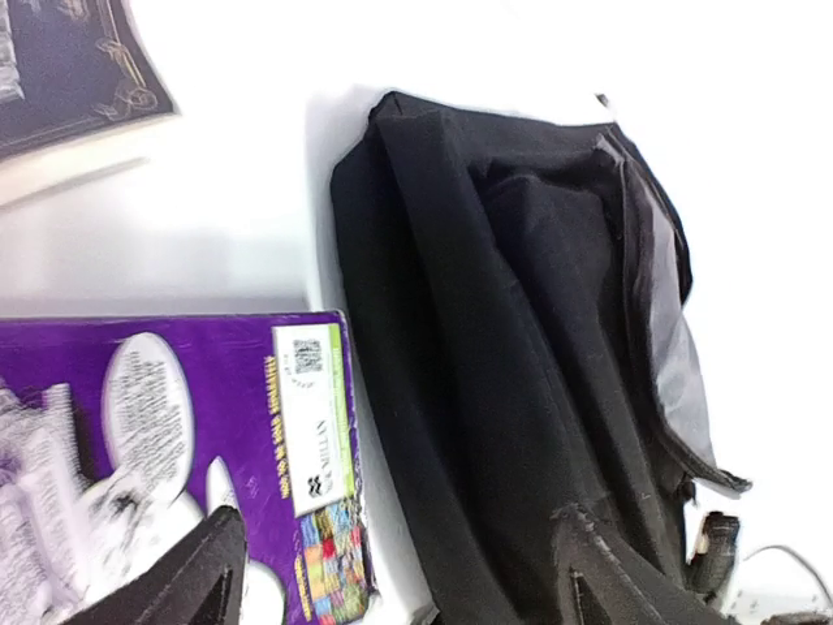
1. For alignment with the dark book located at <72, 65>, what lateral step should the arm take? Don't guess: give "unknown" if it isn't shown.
10.6 cm left.
